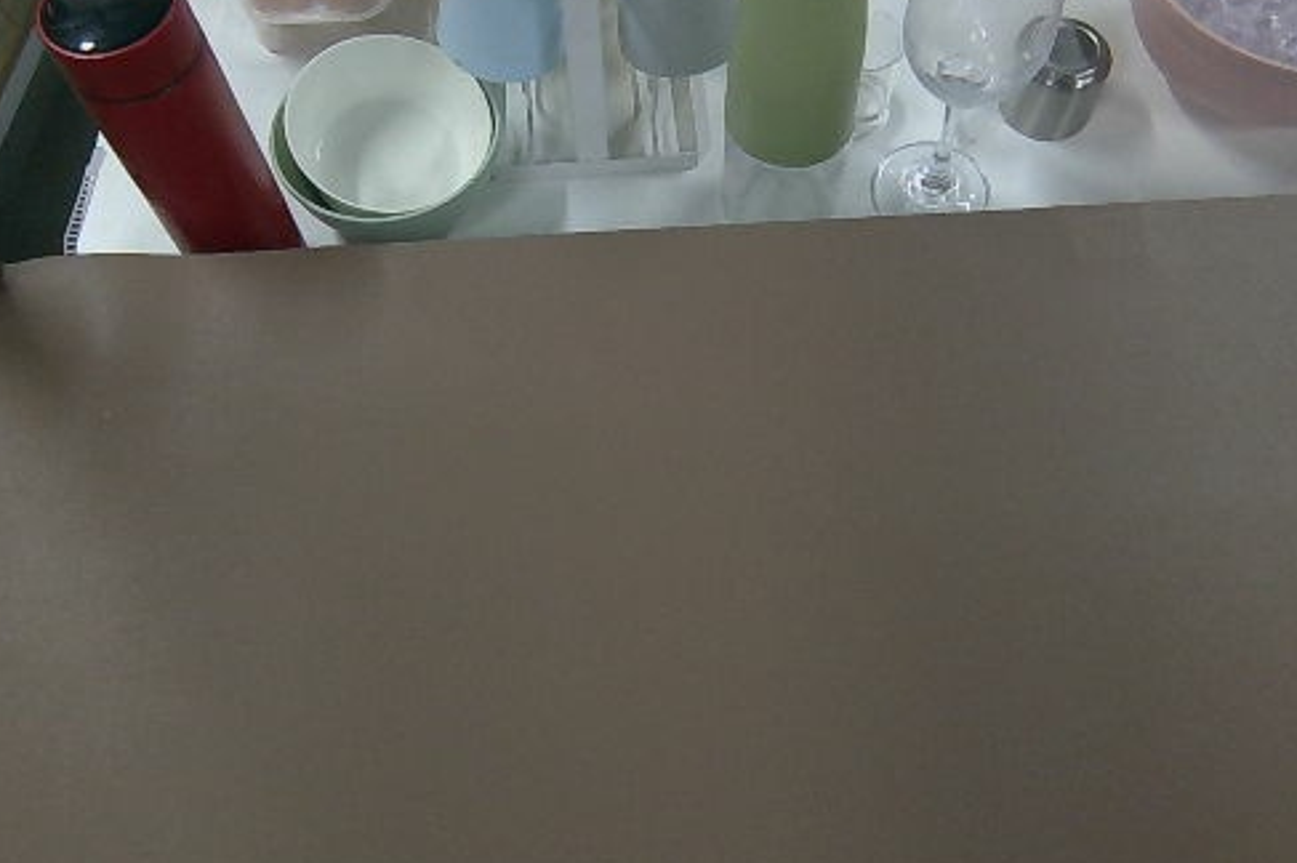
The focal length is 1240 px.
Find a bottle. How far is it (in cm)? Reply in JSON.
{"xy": [115, 19], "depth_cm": 54.9}
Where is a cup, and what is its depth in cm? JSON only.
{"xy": [499, 1], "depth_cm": 65.5}
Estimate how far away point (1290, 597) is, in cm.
52.6
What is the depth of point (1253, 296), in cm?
59.5
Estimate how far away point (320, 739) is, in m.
0.512
